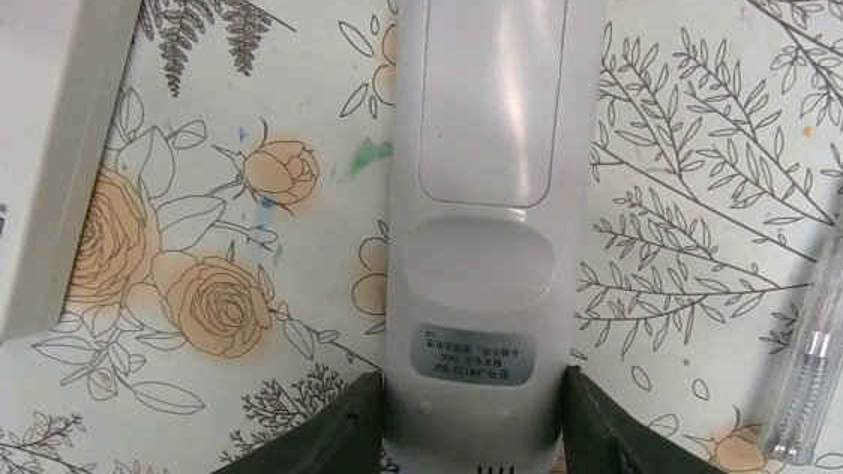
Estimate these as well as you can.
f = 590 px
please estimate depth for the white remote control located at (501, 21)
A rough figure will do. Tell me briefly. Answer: Estimated at 5 inches.
